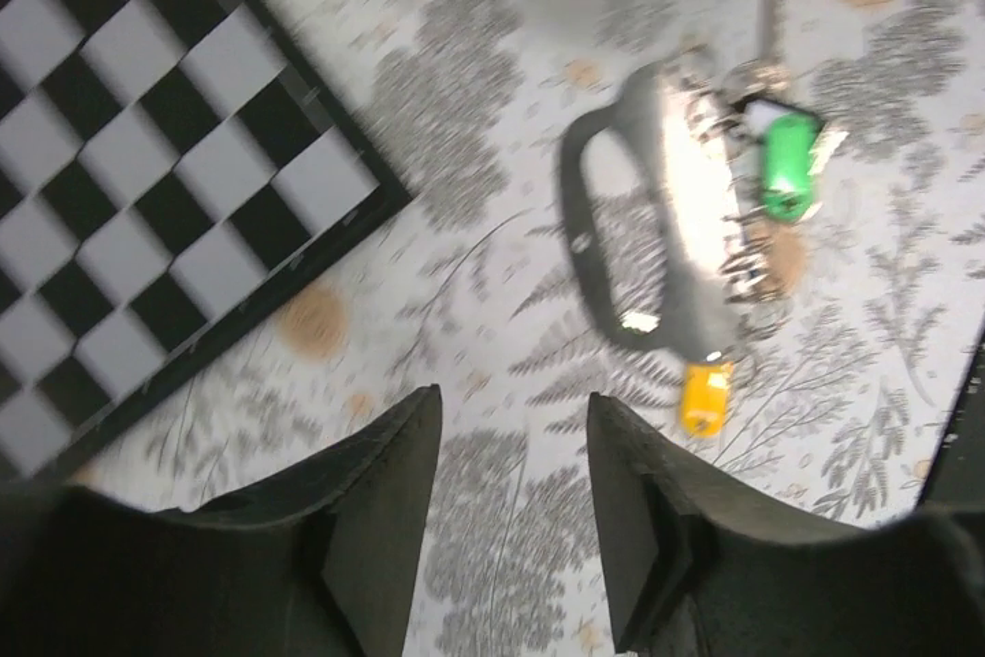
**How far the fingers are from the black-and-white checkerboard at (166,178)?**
9.6in

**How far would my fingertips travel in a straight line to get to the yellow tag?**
7.2in

